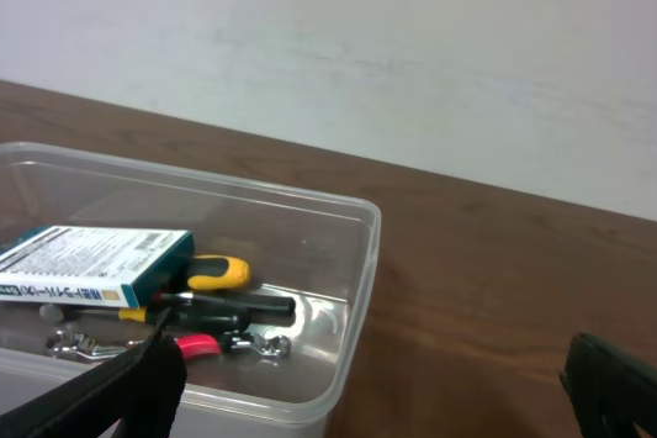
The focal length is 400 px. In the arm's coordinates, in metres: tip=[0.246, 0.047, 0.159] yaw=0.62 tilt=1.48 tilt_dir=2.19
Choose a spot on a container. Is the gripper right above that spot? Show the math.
Container: at (302, 232)
Spot straight below the gripper: below the picture
Offset right in the picture ≈ -0.050 m
Offset up in the picture ≈ 0.216 m
Picture right, in the arm's axes = (cos(yaw), sin(yaw)) = (cos(0.62), sin(0.62)) = (0.814, 0.581)
Picture up, in the arm's axes = (-sin(yaw), cos(yaw)) = (-0.581, 0.814)
Move = offset right * picture right + offset up * picture up = -0.050 * (0.814, 0.581) + 0.216 * (-0.581, 0.814) = (-0.166, 0.147) m
New position = tip + move = (0.246, 0.047) + (-0.166, 0.147) = (0.080, 0.194) m
Distance to move = sqrt((-0.166)^2 + 0.147^2) = 0.222 m
Lined up (within 0.02 m)? 0.222 >= 0.02, so no
